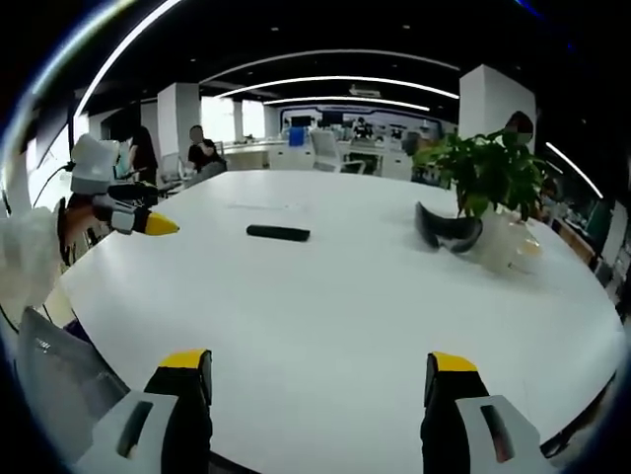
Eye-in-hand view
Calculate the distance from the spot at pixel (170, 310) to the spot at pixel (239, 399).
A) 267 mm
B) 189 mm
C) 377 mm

B) 189 mm

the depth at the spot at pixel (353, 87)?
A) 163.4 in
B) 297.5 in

A) 163.4 in

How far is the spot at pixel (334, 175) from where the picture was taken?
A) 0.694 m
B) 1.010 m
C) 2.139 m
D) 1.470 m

B) 1.010 m

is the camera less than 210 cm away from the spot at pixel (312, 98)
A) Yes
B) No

B) No

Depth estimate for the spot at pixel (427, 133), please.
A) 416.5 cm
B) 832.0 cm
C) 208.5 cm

A) 416.5 cm

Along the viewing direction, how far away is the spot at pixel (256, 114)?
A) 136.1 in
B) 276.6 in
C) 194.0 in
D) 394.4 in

C) 194.0 in

